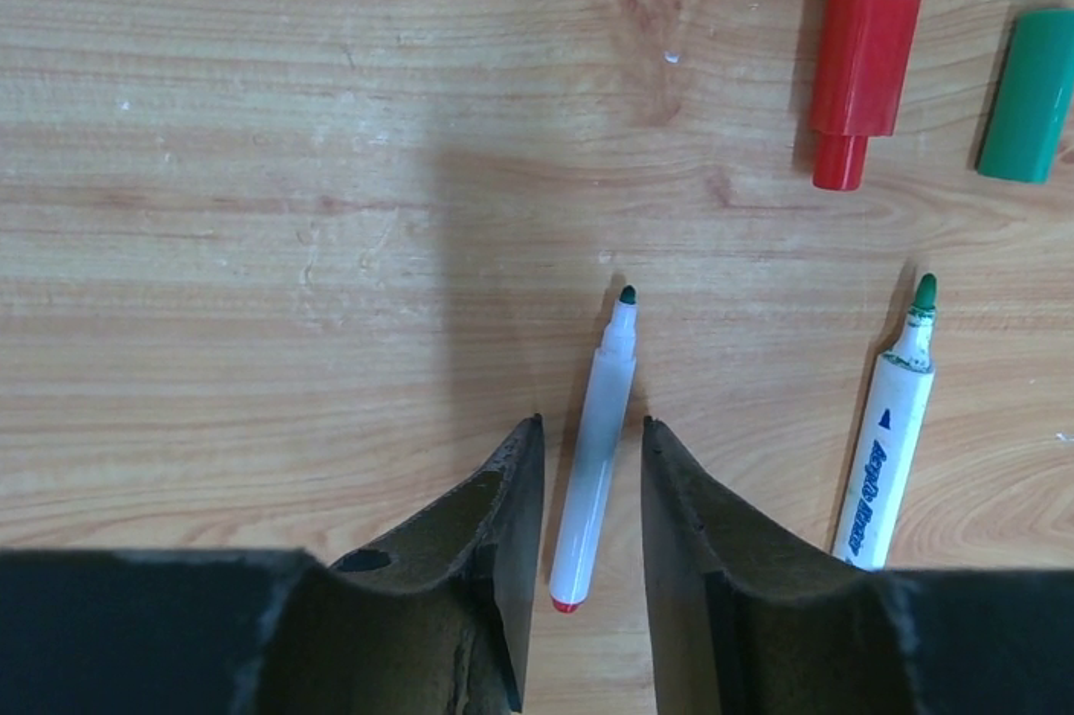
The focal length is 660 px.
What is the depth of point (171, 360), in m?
0.136
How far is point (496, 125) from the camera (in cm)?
12.3
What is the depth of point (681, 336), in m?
0.146
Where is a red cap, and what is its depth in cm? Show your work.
Pixel: (868, 32)
Endpoints: (815, 83), (898, 95)
Span in the image = √((898 - 815)² + (95 - 83)²) = 84 px
Actual span ≈ 1.4 cm
Distance = focal length × actual span / span in the image = 660 × 1.4 / 84 = 11.0 cm
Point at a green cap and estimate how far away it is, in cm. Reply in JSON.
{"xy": [1051, 29], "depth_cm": 11.9}
